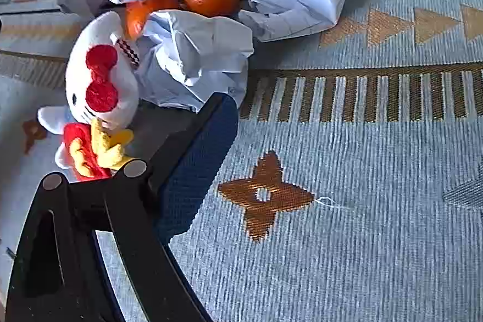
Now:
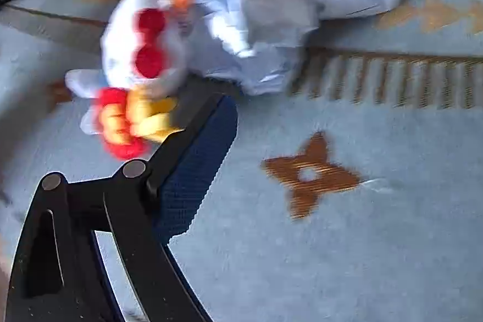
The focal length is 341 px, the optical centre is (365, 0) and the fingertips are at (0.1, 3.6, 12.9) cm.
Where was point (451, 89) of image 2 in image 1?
[398, 100]
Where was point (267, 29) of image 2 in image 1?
[208, 58]
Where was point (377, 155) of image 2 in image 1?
[328, 172]
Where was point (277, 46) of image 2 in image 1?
[223, 72]
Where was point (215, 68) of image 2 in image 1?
[168, 97]
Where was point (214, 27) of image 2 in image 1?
[161, 58]
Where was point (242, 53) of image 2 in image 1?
[188, 82]
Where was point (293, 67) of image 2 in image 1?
[240, 91]
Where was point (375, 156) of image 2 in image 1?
[325, 173]
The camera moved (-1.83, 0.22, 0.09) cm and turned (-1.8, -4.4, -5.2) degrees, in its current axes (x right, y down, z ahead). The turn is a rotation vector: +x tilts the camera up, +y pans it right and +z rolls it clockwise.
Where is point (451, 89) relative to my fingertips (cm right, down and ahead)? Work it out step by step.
Same point in image 1: (398, 100)
Lens distortion: too large to triangulate
Depth ~ 15.8 cm
Right of the camera ~ 4.2 cm
Down from the camera ~ 4.3 cm
From the fingertips = (right, down, depth) - fingertips = (4.2, 4.3, 15.8) - (0.1, 3.6, 12.9) = (4.1, 0.7, 2.9) cm
Would closing now pinch that exact spot? no
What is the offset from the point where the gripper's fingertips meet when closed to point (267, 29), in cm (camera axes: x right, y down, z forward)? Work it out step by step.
Same point in image 1: (208, 58)
Lens distortion: too large to triangulate
Depth ~ 14.6 cm
Right of the camera ~ -4.4 cm
Down from the camera ~ 1.3 cm
From the fingertips = (right, down, depth) - fingertips = (-4.4, 1.3, 14.6) - (0.1, 3.6, 12.9) = (-4.5, -2.3, 1.7) cm
Would closing now pinch that exact spot? no
